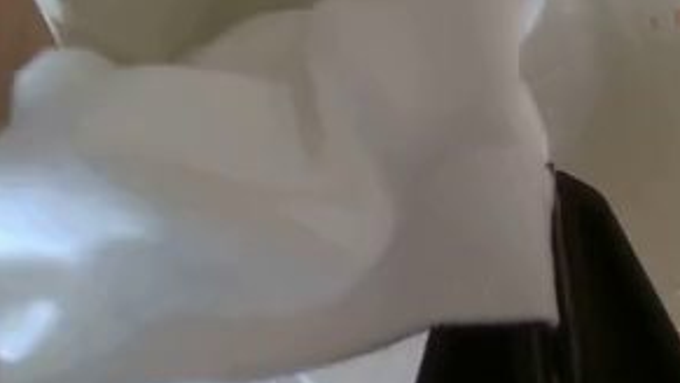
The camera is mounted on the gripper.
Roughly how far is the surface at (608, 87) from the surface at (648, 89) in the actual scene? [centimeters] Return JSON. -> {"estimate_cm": 3.6}
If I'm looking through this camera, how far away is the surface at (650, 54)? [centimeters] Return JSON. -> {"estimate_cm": 56.8}
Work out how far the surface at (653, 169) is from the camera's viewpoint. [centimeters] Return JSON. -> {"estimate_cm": 53.1}
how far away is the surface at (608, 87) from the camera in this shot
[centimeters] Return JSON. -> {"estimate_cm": 59.3}
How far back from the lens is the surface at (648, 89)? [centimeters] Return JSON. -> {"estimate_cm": 56.5}
